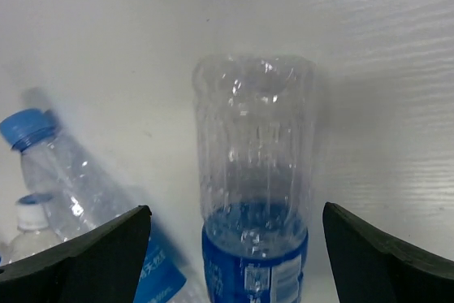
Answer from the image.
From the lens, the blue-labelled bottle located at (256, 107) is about 0.195 meters away.
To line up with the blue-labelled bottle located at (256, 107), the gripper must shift right.
